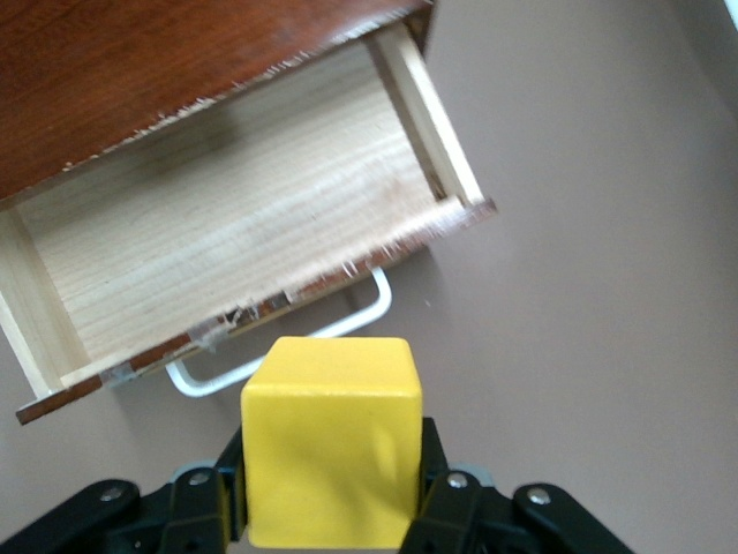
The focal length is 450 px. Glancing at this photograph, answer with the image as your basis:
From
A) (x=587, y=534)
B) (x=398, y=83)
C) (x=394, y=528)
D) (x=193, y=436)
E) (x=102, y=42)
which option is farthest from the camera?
(x=193, y=436)

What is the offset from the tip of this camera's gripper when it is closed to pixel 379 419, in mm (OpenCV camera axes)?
(13, -20, -37)

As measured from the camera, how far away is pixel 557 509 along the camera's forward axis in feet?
0.333

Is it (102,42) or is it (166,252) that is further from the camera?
(166,252)

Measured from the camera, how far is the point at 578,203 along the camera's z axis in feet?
1.518

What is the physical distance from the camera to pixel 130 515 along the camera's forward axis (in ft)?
0.350

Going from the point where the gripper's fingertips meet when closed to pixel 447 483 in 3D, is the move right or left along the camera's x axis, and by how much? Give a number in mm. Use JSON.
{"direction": "right", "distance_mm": 30}

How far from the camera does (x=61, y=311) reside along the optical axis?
33.7 centimetres

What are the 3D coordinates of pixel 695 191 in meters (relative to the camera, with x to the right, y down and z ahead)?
(0.340, -0.092, 0.463)

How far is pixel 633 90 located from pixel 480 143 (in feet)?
0.564

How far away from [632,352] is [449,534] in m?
0.454

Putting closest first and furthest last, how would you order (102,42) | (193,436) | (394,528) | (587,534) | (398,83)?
1. (587,534)
2. (394,528)
3. (102,42)
4. (398,83)
5. (193,436)

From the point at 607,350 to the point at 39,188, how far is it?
50.1cm

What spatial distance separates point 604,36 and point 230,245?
43.9cm

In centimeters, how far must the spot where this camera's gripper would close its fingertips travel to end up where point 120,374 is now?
18.9

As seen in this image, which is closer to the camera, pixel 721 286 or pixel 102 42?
pixel 102 42

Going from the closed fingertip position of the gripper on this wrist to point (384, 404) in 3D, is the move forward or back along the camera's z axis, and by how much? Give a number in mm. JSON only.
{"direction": "back", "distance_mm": 38}

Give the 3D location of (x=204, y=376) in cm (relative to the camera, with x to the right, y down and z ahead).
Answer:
(-17.3, 10.1, 46.0)

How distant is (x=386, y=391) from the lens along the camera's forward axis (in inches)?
4.97

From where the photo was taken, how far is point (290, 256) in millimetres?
340

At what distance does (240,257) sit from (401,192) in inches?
5.22

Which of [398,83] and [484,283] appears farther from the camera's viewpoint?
[484,283]

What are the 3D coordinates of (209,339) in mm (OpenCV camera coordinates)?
(-102, 38, 278)

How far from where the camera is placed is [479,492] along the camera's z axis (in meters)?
0.110

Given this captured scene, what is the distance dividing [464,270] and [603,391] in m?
0.193

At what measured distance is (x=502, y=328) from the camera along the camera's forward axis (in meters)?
0.462

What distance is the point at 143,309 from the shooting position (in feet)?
1.120
